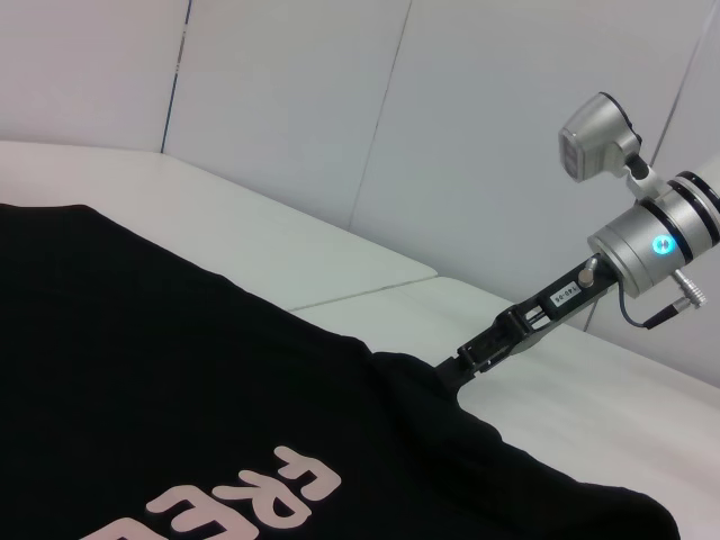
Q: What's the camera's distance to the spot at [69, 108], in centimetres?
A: Looks like 97.5 centimetres.
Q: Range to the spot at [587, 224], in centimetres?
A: Somewhere near 83.1 centimetres.
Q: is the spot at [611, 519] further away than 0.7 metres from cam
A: no
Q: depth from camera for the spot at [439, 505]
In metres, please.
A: I'd say 0.398 metres.
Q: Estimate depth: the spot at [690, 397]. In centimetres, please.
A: Estimated at 71.6 centimetres.
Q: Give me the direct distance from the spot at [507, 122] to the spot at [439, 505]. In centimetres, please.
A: Straight line: 58.4 centimetres.
